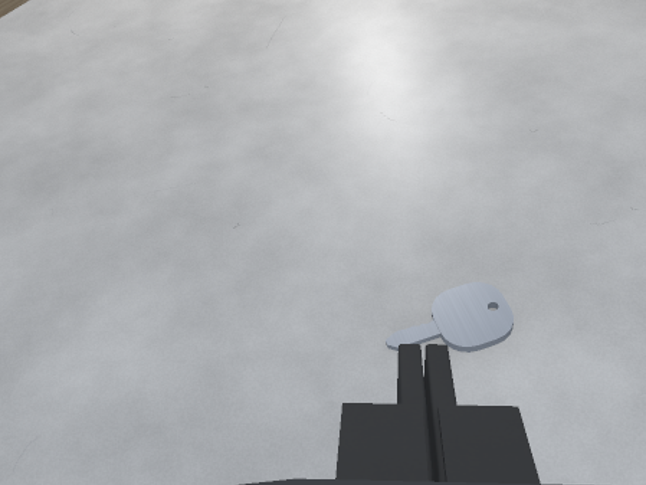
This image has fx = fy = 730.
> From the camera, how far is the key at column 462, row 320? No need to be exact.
260 mm, roughly.
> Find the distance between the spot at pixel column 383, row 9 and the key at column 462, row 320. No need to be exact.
237 mm
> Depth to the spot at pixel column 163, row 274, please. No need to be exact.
Depth: 305 mm.
